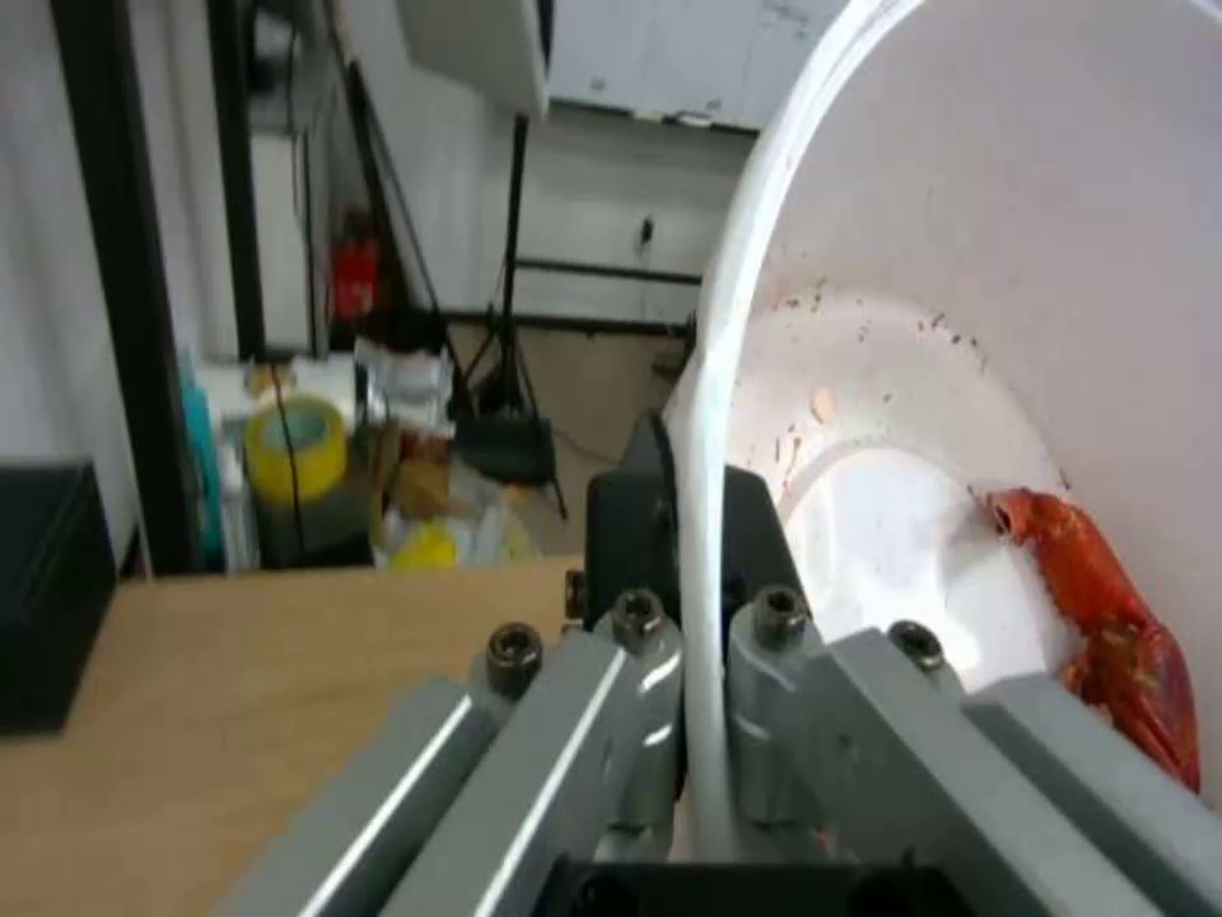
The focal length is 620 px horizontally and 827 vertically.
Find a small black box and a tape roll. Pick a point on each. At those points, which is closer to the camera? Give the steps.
Small black box: pixel (57, 562), depth ≈ 41.9 cm
Tape roll: pixel (316, 424), depth ≈ 85.4 cm
Comparison: 41.9 < 85.4
Answer: small black box
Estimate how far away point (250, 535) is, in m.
0.792
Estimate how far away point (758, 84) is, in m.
2.497
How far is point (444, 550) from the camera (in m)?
1.416
